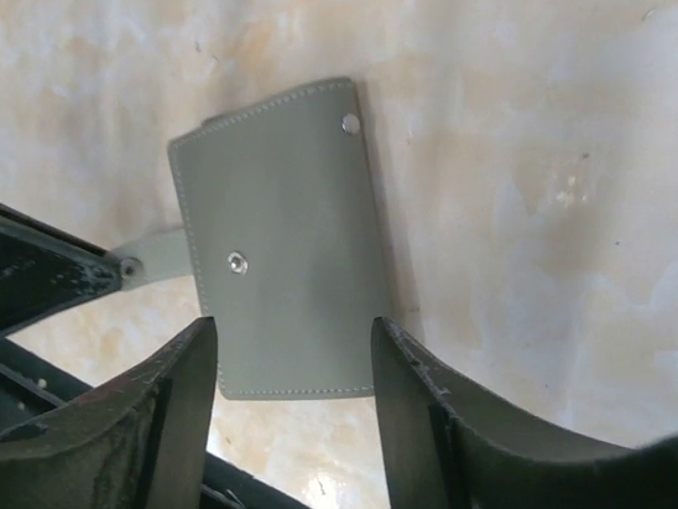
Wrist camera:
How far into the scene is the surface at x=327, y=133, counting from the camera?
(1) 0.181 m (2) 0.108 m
(1)

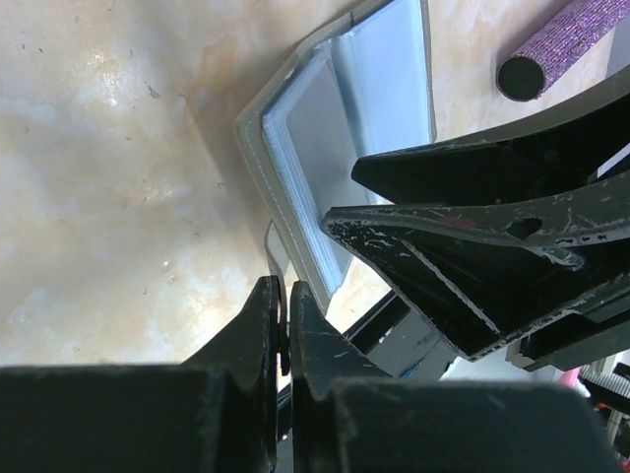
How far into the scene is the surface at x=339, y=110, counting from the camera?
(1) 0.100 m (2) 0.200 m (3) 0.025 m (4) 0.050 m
(2)

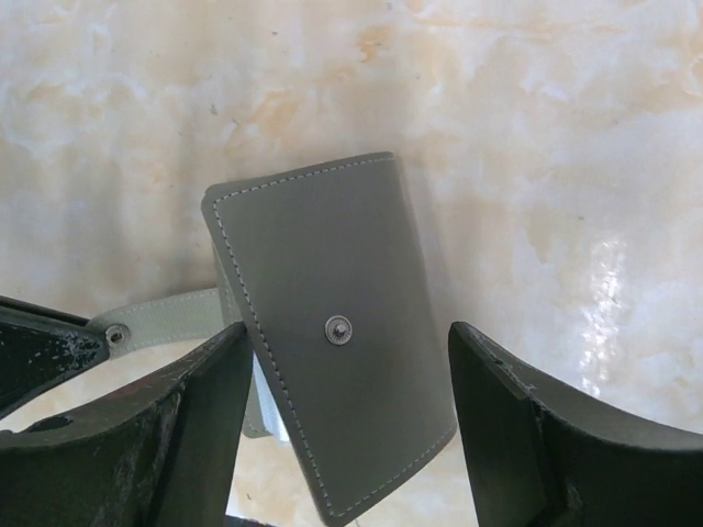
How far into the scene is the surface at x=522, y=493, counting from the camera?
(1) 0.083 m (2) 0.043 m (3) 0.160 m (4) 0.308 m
(1)

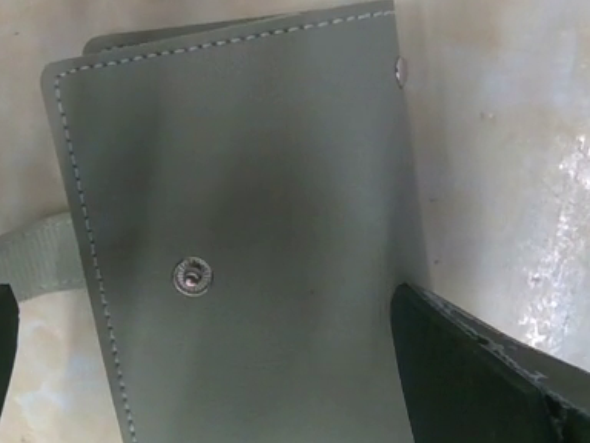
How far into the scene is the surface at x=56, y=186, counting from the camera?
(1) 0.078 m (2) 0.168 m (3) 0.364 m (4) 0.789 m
(2)

